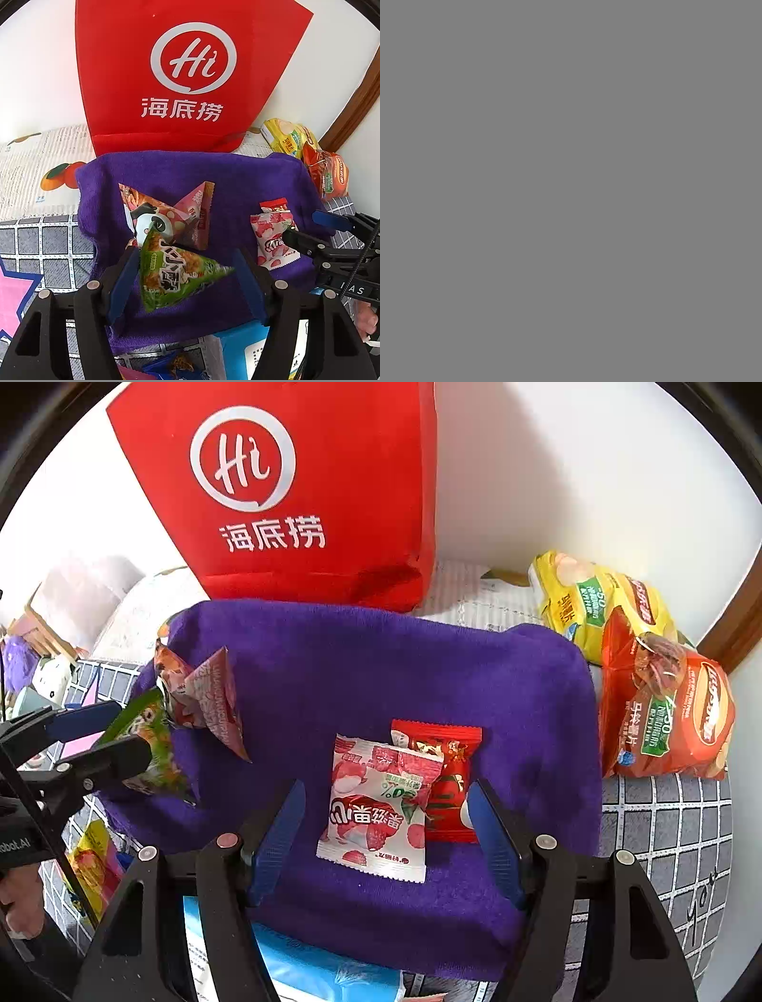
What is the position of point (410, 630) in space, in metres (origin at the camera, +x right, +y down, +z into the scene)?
(0.017, -0.052, 0.196)

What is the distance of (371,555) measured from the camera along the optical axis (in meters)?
0.183

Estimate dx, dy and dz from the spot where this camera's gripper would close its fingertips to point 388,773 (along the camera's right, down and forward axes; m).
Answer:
(0.000, -0.002, 0.020)

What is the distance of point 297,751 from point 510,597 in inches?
9.26

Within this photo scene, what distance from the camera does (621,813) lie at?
5.95 inches

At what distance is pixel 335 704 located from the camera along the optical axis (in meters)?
0.202

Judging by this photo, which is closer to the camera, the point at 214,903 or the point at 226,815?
the point at 214,903

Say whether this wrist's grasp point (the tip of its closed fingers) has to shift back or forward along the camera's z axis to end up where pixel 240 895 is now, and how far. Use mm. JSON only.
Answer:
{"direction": "back", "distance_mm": 73}

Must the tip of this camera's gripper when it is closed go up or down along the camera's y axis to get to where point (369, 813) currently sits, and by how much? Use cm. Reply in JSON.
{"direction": "down", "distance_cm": 1.9}

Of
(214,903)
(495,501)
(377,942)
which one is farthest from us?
(495,501)

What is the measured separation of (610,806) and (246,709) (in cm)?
28.0

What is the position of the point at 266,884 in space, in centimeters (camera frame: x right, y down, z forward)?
(-3.4, 5.0, 6.6)

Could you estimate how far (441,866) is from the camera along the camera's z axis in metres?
0.152

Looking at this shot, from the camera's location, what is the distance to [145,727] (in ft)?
0.426

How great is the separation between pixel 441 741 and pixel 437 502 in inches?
9.15

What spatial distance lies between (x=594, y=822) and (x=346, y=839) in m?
0.138

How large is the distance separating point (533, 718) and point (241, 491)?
248mm

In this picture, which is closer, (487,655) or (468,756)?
(468,756)

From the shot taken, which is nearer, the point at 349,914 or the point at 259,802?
the point at 349,914

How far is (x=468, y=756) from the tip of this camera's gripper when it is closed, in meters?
0.061

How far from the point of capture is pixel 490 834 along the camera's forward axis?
8.6 cm

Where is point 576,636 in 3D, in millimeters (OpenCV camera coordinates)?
(144, -52, 184)

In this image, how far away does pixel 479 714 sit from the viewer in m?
0.188

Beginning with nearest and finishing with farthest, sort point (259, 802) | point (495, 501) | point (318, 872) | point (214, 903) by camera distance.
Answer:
point (214, 903) < point (318, 872) < point (259, 802) < point (495, 501)

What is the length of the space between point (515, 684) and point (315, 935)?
0.669 ft

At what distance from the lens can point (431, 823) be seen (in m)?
0.155

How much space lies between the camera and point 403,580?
0.203m
